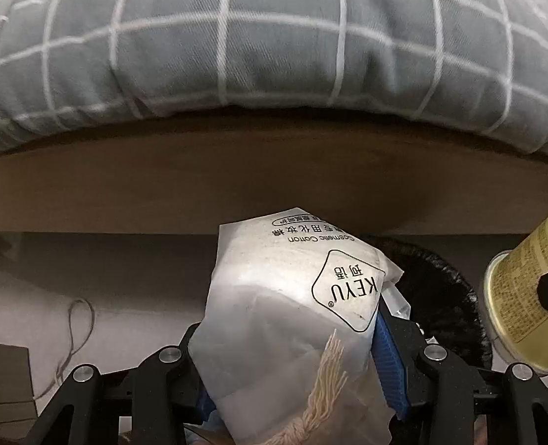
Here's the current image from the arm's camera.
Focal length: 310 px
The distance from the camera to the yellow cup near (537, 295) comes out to 9.9 cm.
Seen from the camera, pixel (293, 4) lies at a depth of 10.1 cm.
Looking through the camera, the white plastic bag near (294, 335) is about 8.4 cm away.
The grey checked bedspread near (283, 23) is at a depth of 10.3 cm.
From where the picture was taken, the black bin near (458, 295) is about 30.4 cm away.
